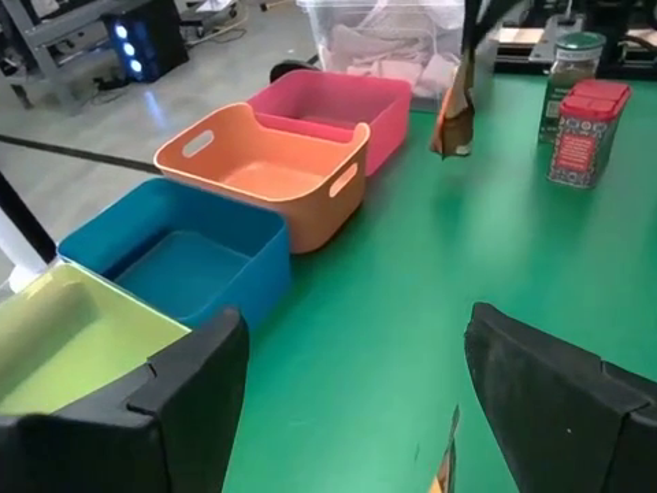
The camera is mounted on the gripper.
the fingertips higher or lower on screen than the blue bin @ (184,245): Lower
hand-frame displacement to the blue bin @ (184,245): Left by 0.158 m; down by 0.109 m; forward by 0.373 m
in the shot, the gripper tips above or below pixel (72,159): Below
